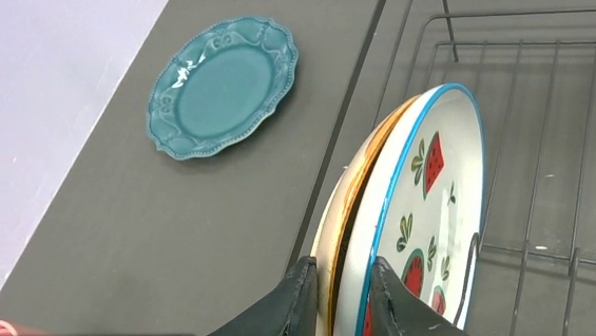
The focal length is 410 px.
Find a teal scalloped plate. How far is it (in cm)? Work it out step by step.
Position in the image: (226, 81)
Opposite edges: (157, 147), (283, 27)
Size in pixels = √((283 − 157)² + (147 − 27)²) = 174 px
Actual size ≈ 20.2 cm
Depth = focal length × actual size ÷ size in pixels = 410 × 20.2 ÷ 174 = 47.6 cm
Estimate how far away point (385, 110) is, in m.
0.412
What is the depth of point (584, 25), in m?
0.372
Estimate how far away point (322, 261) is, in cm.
14.2
